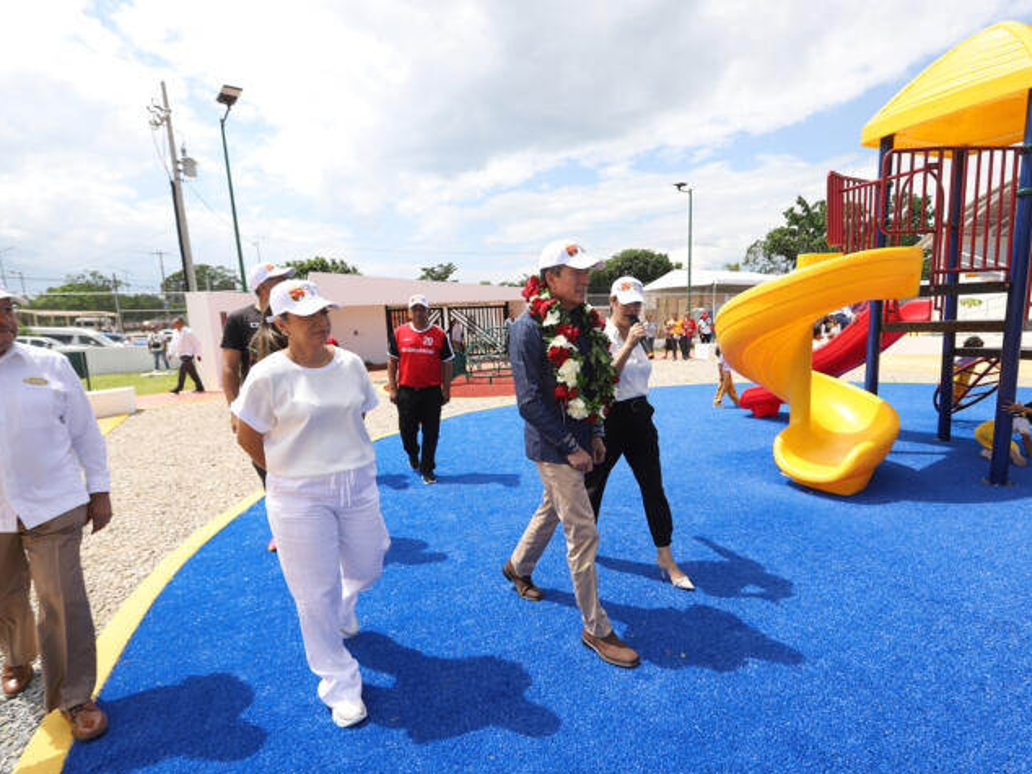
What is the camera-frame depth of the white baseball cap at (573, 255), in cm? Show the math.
Edge pixels: (537, 262), (601, 261)
True size across the line of sight ≈ 31.9 cm
Apparent size = sqrt((601 - 537)^2 + (262 - 261)^2) = 64 px
Focal length ≈ 550 px
Depth = focal length * true size / apparent size = 550 * 31.9 / 64 = 274.1 cm
